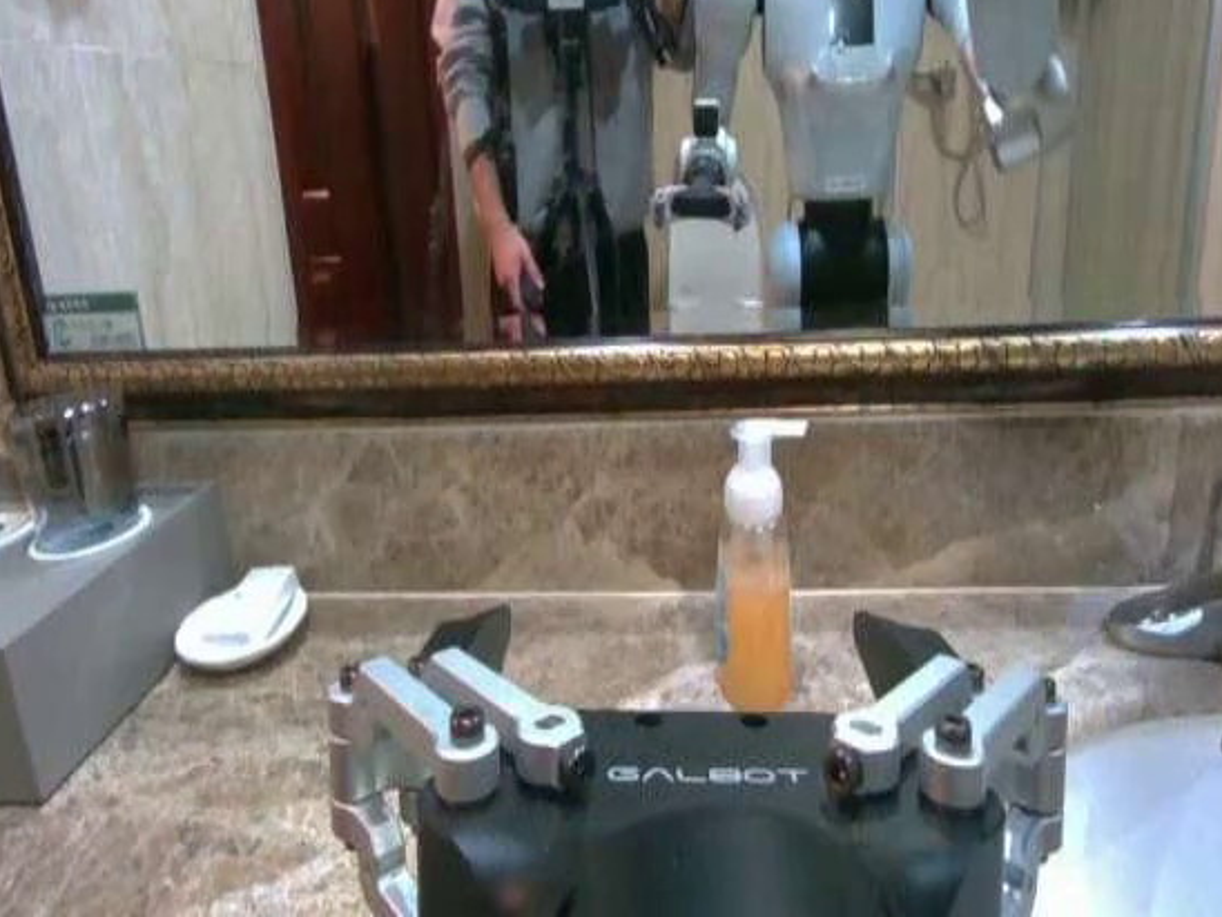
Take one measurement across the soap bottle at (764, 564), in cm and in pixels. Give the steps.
Physical size ≈ 4.0 cm
Opposite edges: (720, 562), (789, 566)
Size in pixels = √((789 − 720)² + (566 − 562)²) = 69 px
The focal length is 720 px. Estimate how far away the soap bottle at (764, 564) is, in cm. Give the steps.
Distance from the camera = focal length × physical size ÷ size in pixels = 720 × 4.0 ÷ 69 = 41.7 cm
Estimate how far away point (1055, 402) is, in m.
0.484
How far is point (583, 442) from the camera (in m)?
0.508
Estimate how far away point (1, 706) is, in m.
0.374
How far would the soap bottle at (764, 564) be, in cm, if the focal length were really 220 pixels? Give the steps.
Distance from the camera = focal length × physical size ÷ size in pixels = 220 × 4.0 ÷ 69 = 12.8 cm
